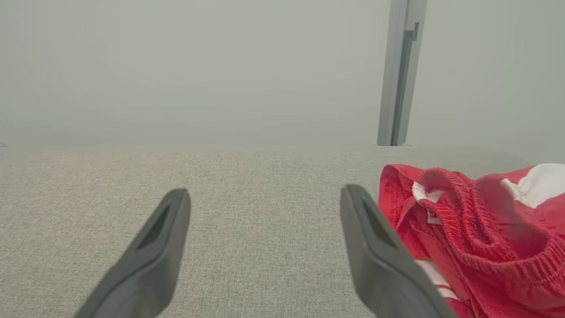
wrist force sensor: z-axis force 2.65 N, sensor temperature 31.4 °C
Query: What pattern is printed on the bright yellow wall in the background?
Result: The wall is pale and plain, not yellow.
Query: Say how much deeper the spot at 358,50 sits than the elastic waistband near 503,242. Answer in m. Round it. Return JSON.
Result: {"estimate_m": 0.54}
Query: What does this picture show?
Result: Two gripper fingers reach over a plain, textured grey surface, with a crumpled red and white garment lying to the right and a pale wall behind.
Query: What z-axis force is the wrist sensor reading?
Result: 2.65 N
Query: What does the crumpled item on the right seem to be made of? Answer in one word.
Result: Fabric
Query: Give me the range from the camera to the spot at 452,211. Answer in m. Round it. Return JSON.
Result: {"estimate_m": 0.30}
